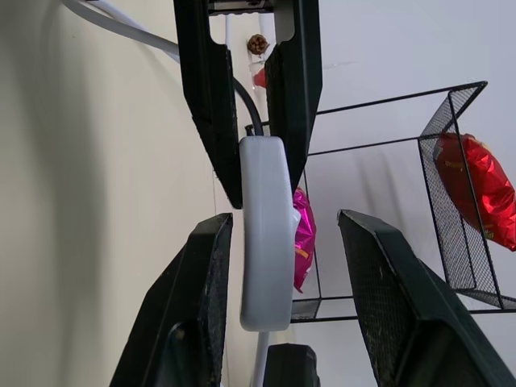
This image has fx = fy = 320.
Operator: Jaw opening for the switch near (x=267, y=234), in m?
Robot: My estimate is 0.013 m.
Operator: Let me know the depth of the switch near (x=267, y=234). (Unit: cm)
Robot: About 8.4 cm.
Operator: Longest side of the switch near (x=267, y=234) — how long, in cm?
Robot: Maybe 5.5 cm.
